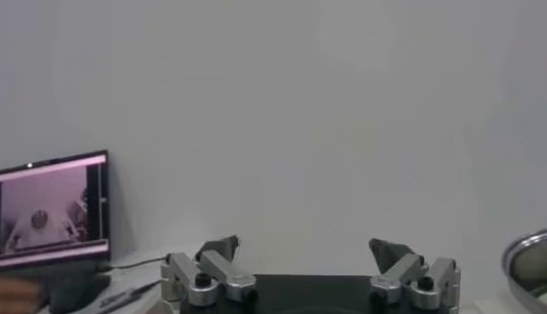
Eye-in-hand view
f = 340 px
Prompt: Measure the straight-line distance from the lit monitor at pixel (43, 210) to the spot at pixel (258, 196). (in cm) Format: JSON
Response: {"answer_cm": 52.3}

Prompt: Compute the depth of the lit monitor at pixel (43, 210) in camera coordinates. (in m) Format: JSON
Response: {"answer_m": 0.829}

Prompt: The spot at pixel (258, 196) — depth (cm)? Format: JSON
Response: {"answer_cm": 75.1}

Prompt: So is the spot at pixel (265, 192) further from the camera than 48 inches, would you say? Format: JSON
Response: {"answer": false}

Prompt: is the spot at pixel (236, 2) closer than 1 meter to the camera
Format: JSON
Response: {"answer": true}

